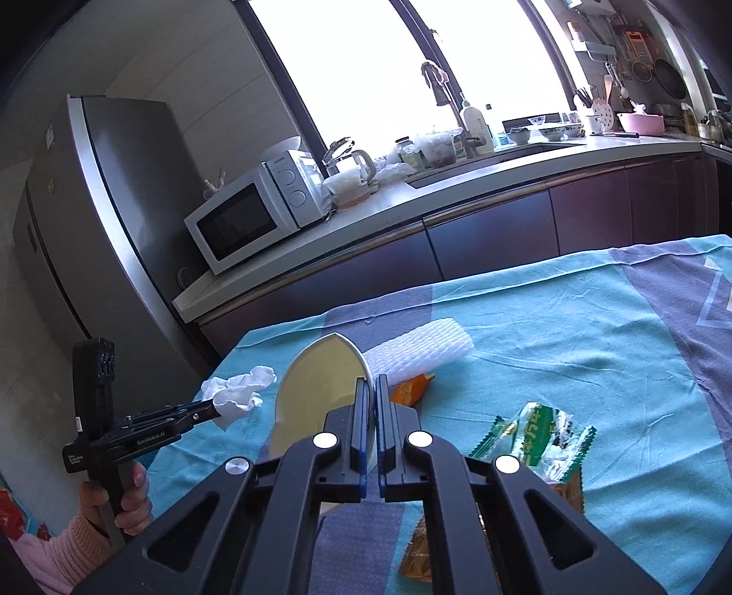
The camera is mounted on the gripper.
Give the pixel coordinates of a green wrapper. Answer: (535, 435)
